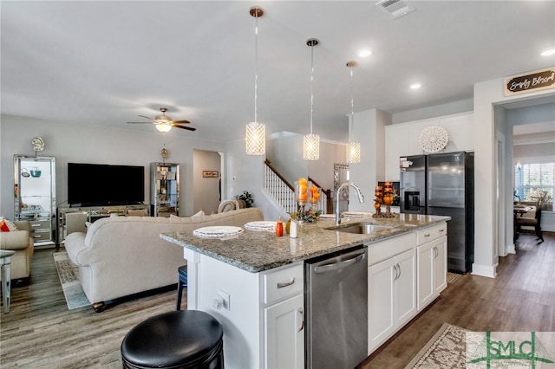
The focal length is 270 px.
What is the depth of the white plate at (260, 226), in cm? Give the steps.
Opposite edges: (244, 225), (275, 227)
Actual size ≈ 27.8 cm
Apparent size = √((275 − 244)² + (227 − 225)²) = 31 px
Depth = focal length × actual size ÷ apparent size = 270 × 27.8 ÷ 31 = 242.1 cm
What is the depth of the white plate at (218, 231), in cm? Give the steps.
Opposite edges: (192, 232), (242, 232)
Actual size ≈ 37.9 cm
Apparent size = 242 − 192 = 50 px
Depth = focal length × actual size ÷ apparent size = 270 × 37.9 ÷ 50 = 204.7 cm
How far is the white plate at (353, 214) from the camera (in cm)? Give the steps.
Opposite edges: (342, 213), (367, 214)
Actual size ≈ 31.0 cm
Apparent size = √((367 − 342)² + (214 − 213)²) = 25 px
Depth = focal length × actual size ÷ apparent size = 270 × 31.0 ÷ 25 = 334.8 cm
